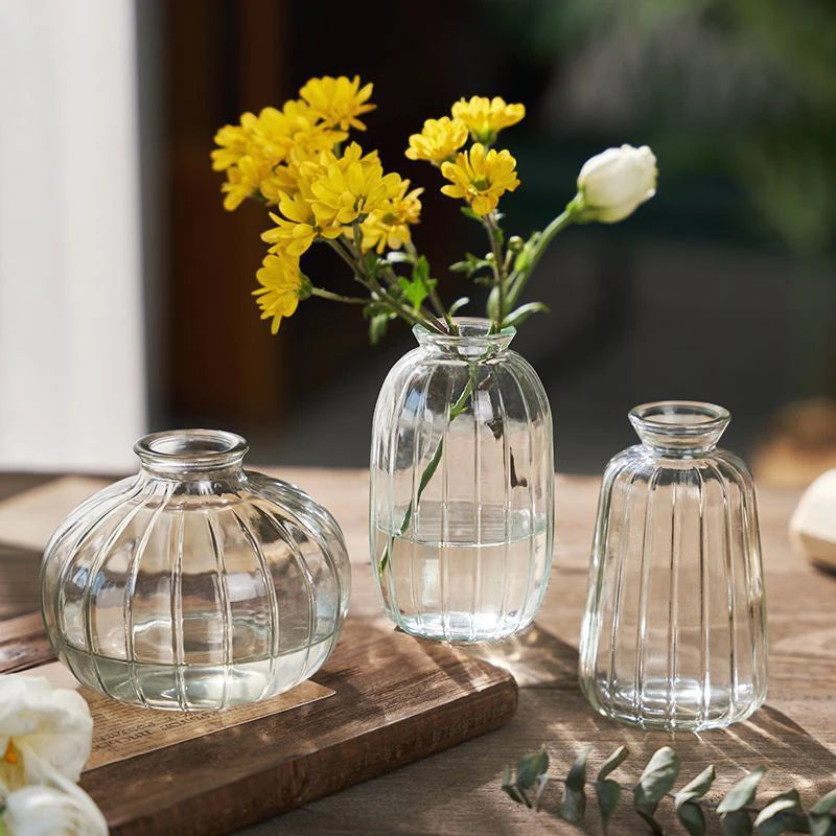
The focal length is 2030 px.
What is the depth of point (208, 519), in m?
0.70
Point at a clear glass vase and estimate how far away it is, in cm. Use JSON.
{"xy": [461, 488], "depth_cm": 75.7}
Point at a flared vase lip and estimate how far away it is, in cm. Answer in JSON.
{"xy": [190, 450], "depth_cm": 72.0}
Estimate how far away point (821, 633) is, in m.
0.81
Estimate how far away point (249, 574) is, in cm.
69.8
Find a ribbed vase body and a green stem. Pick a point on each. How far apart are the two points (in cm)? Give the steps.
Ribbed vase body: at (674, 578), depth ≈ 72.2 cm
Green stem: at (430, 464), depth ≈ 74.4 cm
Offset across the image ≈ 9.6 cm
Depth offset = 74.4 - 72.2 = 2.2 cm
Distance = sqrt(offset across the image^2 + depth offset^2) = sqrt(9.6^2 + 2.2^2) = 9.8 cm
